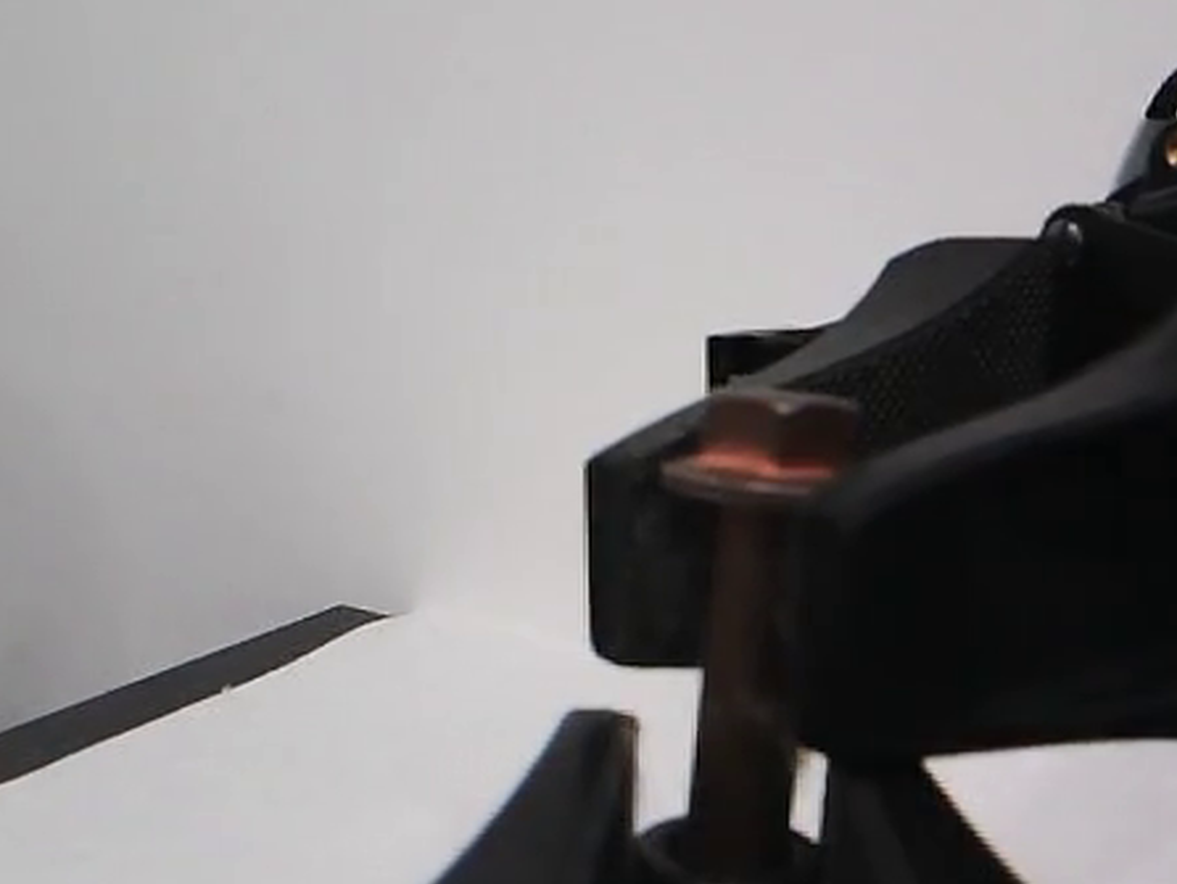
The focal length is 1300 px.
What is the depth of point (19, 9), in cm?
91.0
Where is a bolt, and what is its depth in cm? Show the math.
Pixel: (771, 447)
Opposite edges: (693, 870), (768, 391)
Size in the image = sqrt((768 - 693)^2 + (870 - 391)^2) = 485 px
Physical size ≈ 4.1 cm
Distance = focal length * physical size / size in the image = 1300 * 4.1 / 485 = 11.0 cm
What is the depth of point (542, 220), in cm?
79.7
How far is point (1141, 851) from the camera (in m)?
0.61
